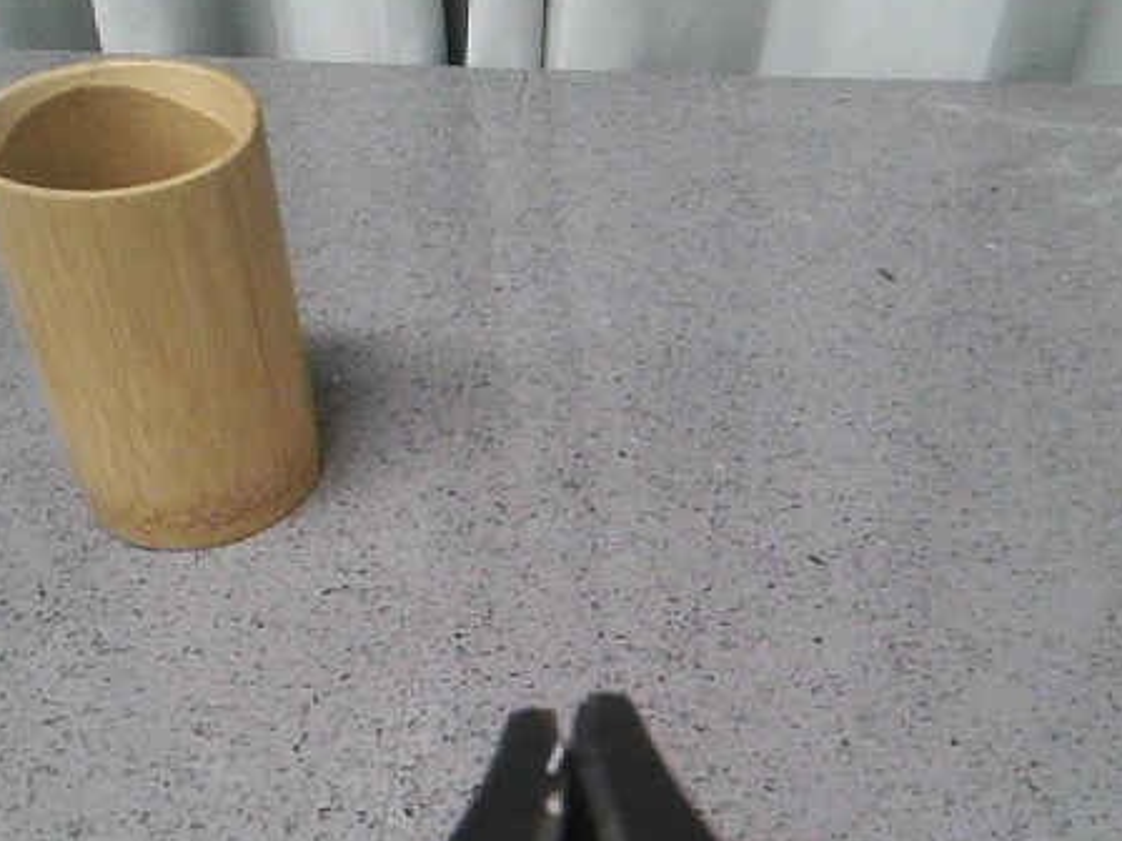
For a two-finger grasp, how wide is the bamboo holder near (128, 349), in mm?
I'd say 73 mm.

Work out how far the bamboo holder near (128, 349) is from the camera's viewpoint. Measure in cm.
33 cm.

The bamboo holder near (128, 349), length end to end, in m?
I make the bamboo holder near (128, 349) about 0.15 m.

